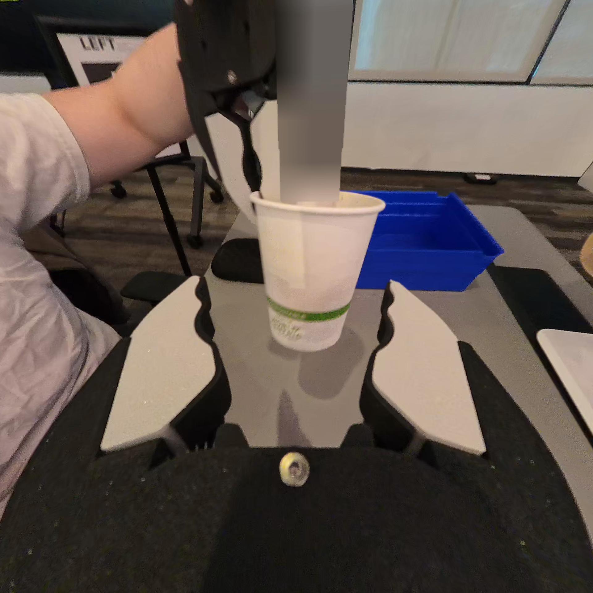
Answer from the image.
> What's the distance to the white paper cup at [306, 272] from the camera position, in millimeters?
Estimated at 156 mm.
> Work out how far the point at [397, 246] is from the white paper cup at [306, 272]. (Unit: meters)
That's roughly 0.483 m.
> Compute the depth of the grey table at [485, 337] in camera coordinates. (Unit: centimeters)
Roughly 40.5 cm from the viewpoint.
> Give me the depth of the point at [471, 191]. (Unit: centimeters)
Somewhere near 241.5 cm.
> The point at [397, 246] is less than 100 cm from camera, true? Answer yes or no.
Yes
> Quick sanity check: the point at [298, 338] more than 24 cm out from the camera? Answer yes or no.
No
